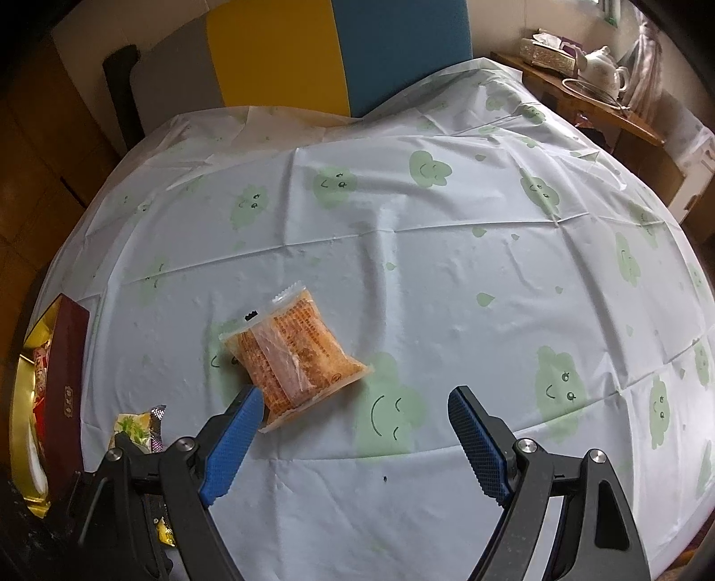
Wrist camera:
(1) Compute the depth of the orange cracker pack in camera coordinates. Tell me briefly. It may not be in the frame, in which case answer 'null'.
Solution: Its depth is about 16.1 cm.
(2) Let me know whether pixel 342,315 is farther from the camera than 9 cm. Reply YES or NO.
Solution: YES.
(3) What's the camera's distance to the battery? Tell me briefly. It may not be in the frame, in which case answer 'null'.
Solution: null
